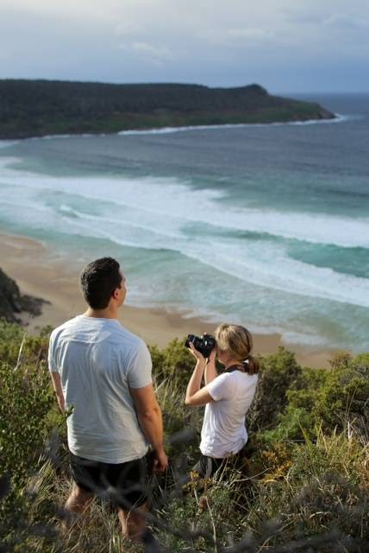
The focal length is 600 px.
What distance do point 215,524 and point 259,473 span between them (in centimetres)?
66

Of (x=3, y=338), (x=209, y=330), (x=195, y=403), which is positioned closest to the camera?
(x=195, y=403)

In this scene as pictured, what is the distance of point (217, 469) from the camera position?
3803mm

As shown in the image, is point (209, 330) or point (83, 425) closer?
point (83, 425)

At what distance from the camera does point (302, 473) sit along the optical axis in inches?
142

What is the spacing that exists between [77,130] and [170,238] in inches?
2115

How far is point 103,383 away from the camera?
312 cm

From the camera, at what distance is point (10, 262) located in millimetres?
19188

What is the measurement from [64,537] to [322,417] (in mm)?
2658

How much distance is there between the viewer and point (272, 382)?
6.48 meters

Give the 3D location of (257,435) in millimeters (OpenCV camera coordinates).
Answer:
(571, 1248, 4699)

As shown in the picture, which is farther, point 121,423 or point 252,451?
point 252,451

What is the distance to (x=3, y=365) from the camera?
12.6 ft

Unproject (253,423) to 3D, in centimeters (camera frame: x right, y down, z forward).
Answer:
(63, 135, 550)

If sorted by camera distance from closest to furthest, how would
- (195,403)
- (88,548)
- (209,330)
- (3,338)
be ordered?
(88,548) < (195,403) < (3,338) < (209,330)

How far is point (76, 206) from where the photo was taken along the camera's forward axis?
88.1 ft

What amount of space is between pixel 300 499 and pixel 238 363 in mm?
891

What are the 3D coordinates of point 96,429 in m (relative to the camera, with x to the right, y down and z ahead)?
(-0.48, 0.82, 3.22)

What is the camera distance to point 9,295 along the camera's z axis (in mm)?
15016

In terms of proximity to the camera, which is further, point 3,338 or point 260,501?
point 3,338

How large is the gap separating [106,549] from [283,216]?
73.6ft

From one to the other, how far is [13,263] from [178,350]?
535 inches

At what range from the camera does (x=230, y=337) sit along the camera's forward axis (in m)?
3.77
